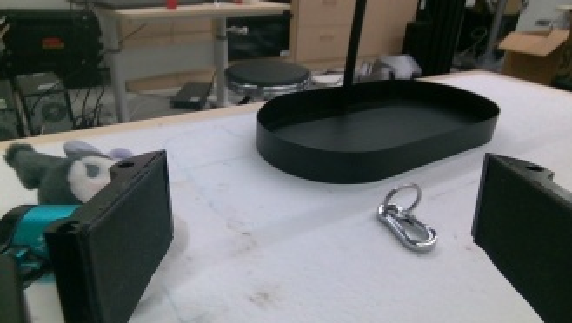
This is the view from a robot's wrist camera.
Q: Please report the distance between the lens and the point at <80, 0>. Round it.
A: Roughly 1.4 m
Q: Distance of the point at <206, 16> from the lens? Round it.
A: Roughly 1.4 m
Q: Camera-to-point at <558, 19> range? Round it.
A: Roughly 3.5 m
Q: Find the depth of the point at <44, 16>. Round it.
A: Roughly 2.2 m
Q: Roughly how far is the point at <206, 16> from the point at <80, 0> in the actual scene? Round it.
A: Roughly 0.5 m
